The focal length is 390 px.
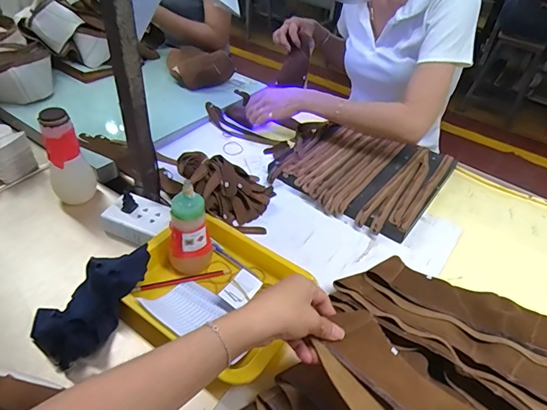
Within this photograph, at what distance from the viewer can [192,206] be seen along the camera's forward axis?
536 mm

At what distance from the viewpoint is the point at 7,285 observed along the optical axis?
0.565 metres

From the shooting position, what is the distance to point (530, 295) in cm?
61.4

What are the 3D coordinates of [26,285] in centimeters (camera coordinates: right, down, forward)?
(-35.8, 11.6, 56.8)

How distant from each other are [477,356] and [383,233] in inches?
9.39

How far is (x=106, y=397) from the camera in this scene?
0.288 m

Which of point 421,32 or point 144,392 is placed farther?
point 421,32

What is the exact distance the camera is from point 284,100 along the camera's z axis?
78.9 centimetres

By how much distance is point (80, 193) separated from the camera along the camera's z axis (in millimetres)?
703

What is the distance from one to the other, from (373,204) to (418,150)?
23.2 centimetres

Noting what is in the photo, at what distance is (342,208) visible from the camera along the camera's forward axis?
70.9 centimetres

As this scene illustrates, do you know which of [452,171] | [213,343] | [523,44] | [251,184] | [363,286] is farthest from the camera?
[523,44]

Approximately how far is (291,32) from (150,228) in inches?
23.12

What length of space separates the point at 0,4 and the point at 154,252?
1.088 metres

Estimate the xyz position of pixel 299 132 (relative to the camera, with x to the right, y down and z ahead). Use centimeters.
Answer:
(6.0, -16.6, 90.0)

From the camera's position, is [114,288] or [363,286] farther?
[363,286]

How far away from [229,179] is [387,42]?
0.469 m

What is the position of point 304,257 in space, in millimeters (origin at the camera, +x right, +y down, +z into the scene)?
(50, 85, 641)

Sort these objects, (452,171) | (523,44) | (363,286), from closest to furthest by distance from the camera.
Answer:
1. (363,286)
2. (452,171)
3. (523,44)

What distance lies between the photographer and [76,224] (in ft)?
2.213

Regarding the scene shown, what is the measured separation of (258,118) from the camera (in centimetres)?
81.3

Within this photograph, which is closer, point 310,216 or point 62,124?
point 62,124

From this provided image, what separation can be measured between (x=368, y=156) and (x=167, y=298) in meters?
0.500
